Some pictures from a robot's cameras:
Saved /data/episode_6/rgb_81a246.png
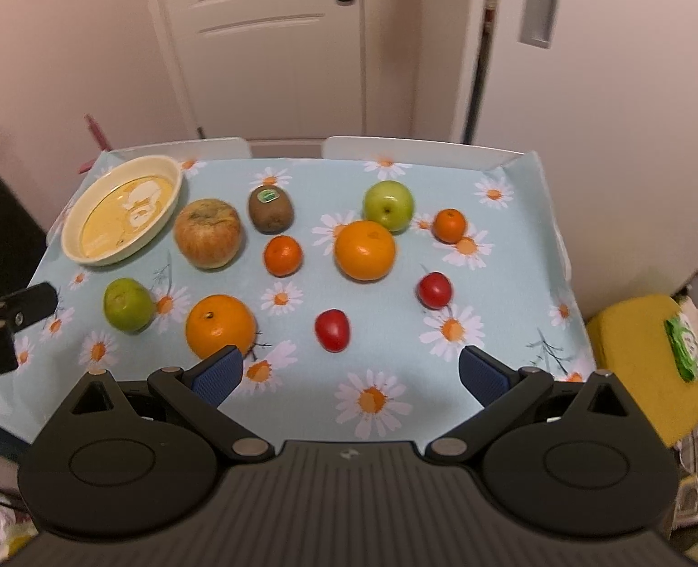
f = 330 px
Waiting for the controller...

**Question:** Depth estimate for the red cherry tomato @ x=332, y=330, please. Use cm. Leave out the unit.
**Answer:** 27.7

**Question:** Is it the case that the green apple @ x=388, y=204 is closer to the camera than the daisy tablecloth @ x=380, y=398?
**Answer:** No

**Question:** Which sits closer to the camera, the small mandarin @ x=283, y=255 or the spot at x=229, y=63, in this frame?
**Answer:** small mandarin @ x=283, y=255

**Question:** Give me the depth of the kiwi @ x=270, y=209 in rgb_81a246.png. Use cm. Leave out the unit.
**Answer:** 34.4

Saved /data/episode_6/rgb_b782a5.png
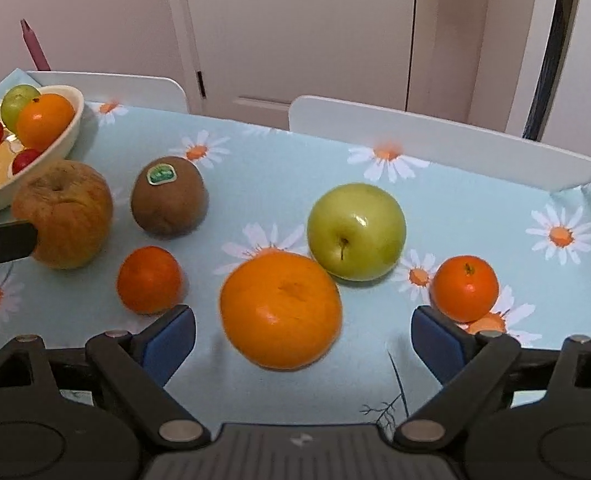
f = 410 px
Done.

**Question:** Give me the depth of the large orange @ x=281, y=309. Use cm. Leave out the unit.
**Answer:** 18.0

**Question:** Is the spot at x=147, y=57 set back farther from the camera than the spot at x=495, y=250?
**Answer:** Yes

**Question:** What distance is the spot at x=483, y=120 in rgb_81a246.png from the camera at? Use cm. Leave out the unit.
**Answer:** 42.5

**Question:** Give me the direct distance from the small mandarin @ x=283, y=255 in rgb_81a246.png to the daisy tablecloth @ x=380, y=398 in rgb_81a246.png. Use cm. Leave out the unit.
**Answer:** 15.7

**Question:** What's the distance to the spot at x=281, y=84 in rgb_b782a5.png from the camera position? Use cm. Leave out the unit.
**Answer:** 134.3

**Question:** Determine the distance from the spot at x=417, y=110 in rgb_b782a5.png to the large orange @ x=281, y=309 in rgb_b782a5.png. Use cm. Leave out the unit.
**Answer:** 118.5

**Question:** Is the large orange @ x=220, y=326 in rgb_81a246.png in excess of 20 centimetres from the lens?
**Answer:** Yes

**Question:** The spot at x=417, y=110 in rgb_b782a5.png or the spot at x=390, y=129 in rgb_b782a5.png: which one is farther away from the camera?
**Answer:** spot at x=417, y=110 in rgb_b782a5.png

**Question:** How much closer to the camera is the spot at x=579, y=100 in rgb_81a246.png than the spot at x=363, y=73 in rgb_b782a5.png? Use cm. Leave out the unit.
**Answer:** 83.3

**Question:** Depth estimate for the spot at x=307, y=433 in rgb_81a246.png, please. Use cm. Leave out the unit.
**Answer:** 25.2

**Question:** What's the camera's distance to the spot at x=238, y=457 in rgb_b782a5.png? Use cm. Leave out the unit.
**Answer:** 5.3

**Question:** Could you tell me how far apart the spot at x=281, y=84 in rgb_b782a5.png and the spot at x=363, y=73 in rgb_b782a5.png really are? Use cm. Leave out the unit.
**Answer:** 30.1

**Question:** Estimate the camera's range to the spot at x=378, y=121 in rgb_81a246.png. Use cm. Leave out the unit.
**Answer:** 128.2

